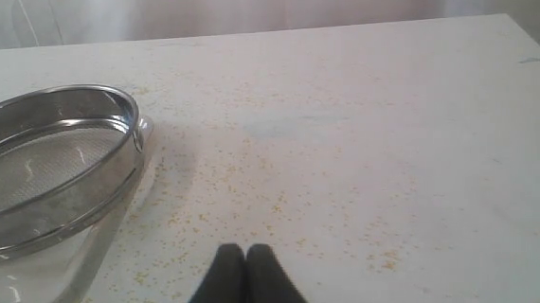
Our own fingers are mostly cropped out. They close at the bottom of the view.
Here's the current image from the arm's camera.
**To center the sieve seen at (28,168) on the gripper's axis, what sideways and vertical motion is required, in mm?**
Left by 203 mm / down by 100 mm.

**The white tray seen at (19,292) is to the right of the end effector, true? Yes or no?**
No.

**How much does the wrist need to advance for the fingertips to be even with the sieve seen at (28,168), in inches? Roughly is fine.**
13 in.

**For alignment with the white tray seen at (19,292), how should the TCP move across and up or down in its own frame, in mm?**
Left by 154 mm / down by 134 mm.

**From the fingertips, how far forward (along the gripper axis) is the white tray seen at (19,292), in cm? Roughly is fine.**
18 cm.

